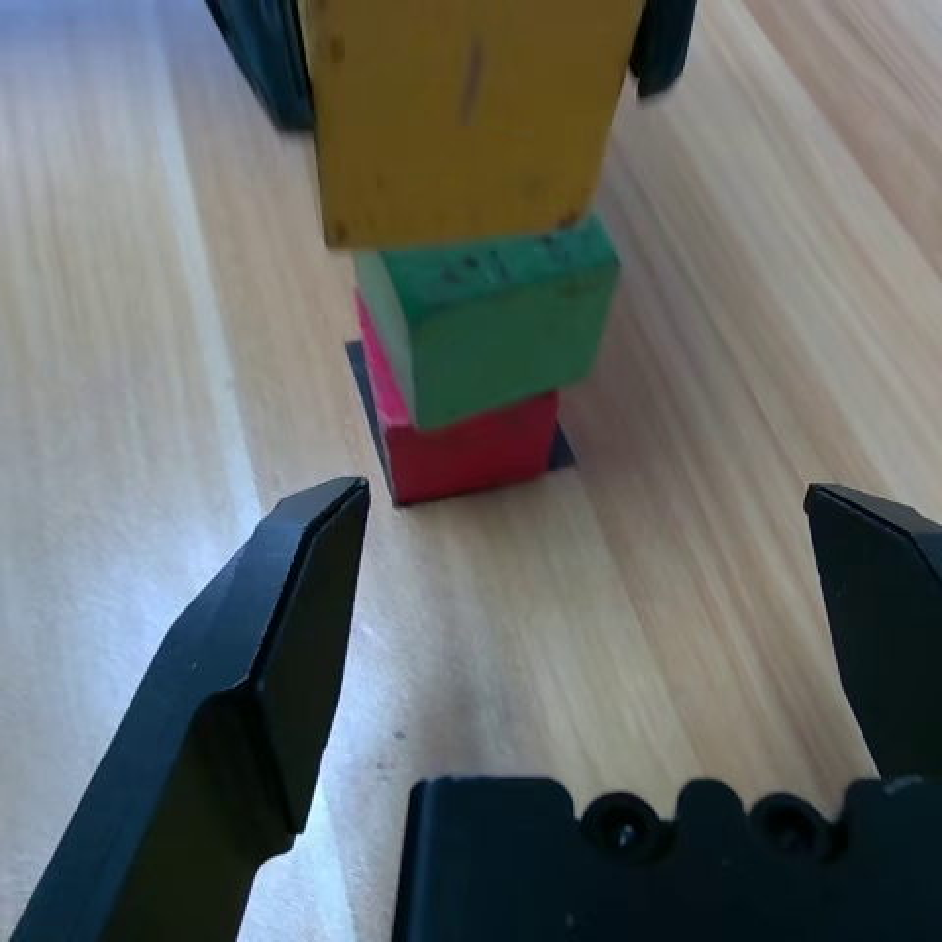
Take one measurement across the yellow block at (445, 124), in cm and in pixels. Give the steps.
Actual span ~ 3.8 cm
Edge pixels: (316, 124), (609, 124)
Apparent span = 609 - 316 = 293 px
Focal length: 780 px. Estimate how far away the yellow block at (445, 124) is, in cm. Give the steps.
Depth = focal length * actual span / apparent span = 780 * 3.8 / 293 = 10.1 cm
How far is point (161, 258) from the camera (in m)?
0.226
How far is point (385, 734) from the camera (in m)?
0.171
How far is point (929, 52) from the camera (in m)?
0.303
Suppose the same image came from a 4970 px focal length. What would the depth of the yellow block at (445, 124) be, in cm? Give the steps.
Depth = focal length * actual span / apparent span = 4970 * 3.8 / 293 = 64.5 cm
